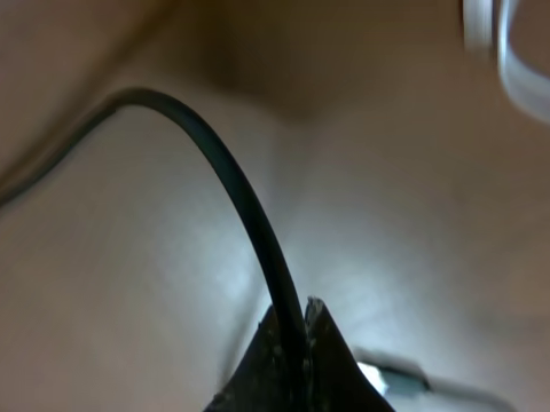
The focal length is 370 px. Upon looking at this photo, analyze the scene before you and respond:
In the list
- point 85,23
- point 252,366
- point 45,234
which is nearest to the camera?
point 252,366

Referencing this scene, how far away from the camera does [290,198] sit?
16.2cm

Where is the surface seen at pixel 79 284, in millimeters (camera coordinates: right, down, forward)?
(-90, 36, 174)

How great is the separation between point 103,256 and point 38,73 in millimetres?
79

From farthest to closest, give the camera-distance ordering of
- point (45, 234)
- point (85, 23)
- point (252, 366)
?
point (45, 234)
point (85, 23)
point (252, 366)

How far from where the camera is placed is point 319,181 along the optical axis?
0.522 feet

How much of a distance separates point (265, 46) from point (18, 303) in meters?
0.162

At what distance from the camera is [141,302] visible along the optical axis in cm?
17.8

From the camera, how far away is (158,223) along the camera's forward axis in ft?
0.539

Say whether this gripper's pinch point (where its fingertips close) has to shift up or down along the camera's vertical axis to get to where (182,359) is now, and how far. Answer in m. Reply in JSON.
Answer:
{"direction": "down", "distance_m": 0.044}

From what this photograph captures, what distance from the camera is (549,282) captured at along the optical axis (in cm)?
17.9

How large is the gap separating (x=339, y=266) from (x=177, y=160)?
8.7 cm

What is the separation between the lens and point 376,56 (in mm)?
142

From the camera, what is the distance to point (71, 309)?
0.585 ft

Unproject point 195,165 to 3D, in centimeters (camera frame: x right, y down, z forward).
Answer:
(-3.3, -1.7, 15.6)

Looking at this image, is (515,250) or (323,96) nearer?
(323,96)

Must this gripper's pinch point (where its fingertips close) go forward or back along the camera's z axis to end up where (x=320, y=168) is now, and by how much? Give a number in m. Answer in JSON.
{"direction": "forward", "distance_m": 0.062}

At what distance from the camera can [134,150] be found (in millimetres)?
153

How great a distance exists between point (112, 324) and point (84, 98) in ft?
0.346

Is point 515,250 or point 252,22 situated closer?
point 252,22

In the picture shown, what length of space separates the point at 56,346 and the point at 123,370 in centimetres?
3.4

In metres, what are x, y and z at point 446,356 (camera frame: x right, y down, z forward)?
(0.091, 0.080, 0.193)

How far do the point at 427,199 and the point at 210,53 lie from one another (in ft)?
0.361

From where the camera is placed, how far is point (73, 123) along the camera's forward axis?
14.9 cm

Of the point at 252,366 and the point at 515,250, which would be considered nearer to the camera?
the point at 252,366

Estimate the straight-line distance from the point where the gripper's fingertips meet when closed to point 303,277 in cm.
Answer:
8.1

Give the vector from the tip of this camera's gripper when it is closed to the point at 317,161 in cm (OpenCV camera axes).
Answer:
(1.5, -5.3, 6.1)
